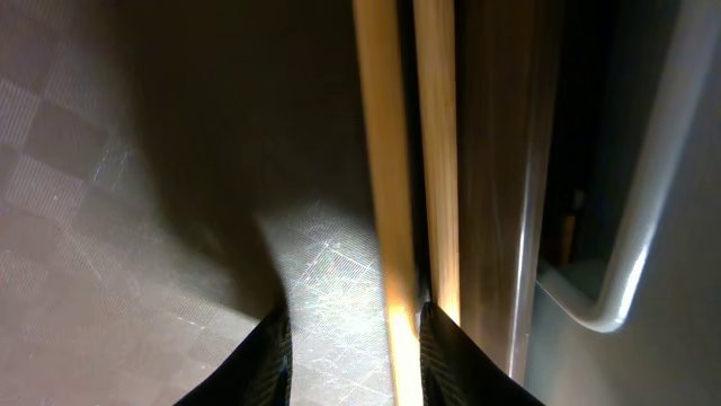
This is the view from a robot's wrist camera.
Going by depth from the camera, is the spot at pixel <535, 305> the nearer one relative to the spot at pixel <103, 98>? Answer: no
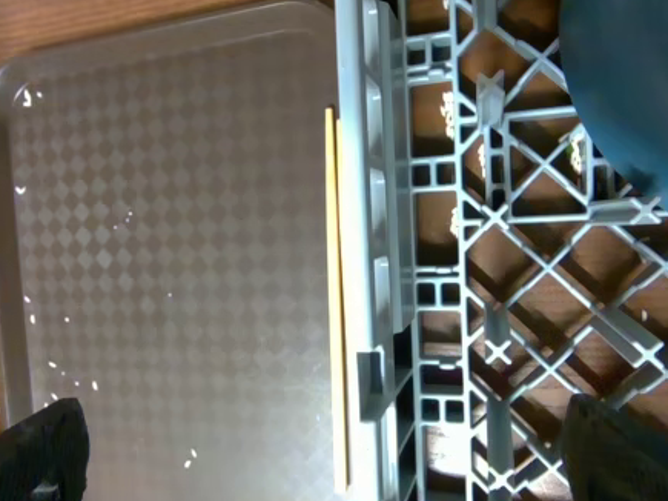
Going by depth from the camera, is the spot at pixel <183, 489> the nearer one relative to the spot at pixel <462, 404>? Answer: no
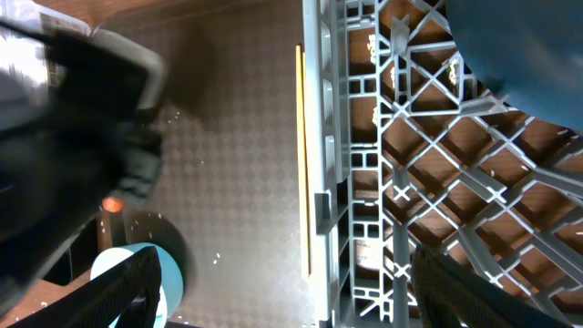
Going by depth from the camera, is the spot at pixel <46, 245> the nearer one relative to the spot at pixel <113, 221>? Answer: yes
